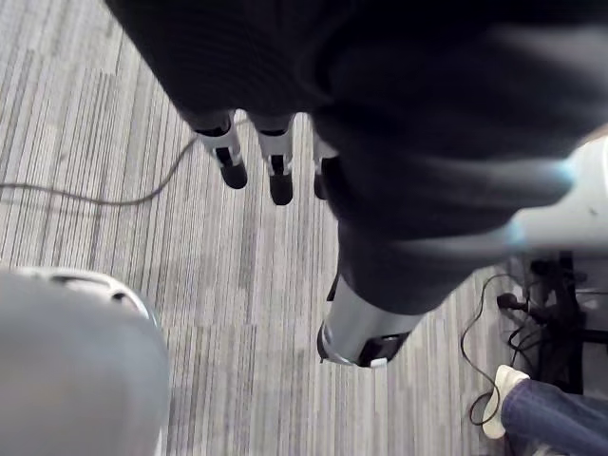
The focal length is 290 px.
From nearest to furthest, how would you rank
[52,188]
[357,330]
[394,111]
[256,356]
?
[394,111], [357,330], [52,188], [256,356]

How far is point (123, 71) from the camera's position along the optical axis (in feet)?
1.903

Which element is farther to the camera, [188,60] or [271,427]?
[271,427]

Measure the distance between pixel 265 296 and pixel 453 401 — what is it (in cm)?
83.2

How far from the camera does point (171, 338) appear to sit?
0.578m

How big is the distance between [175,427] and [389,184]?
70.6cm

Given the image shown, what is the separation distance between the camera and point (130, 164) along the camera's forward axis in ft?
1.875

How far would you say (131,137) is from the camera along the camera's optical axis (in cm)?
57.7

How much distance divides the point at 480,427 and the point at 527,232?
0.768 metres

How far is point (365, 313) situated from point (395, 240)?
35 millimetres

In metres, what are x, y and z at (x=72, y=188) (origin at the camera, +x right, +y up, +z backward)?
(-0.443, 0.091, -0.521)

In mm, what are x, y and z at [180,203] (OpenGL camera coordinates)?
(-284, 74, -612)

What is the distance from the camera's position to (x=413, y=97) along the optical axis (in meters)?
0.048

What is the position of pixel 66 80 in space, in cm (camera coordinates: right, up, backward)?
(-46.8, 29.9, -53.0)

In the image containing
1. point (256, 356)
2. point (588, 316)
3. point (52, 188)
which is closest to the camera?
point (52, 188)

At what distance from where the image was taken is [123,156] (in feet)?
1.861

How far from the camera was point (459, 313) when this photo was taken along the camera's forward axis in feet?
3.544

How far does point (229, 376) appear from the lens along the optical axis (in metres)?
0.634

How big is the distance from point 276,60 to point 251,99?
0.017 m

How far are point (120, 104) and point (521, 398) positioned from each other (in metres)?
1.361

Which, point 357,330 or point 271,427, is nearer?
point 357,330

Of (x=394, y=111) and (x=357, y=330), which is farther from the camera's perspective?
(x=357, y=330)

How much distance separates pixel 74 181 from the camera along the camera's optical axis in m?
0.524
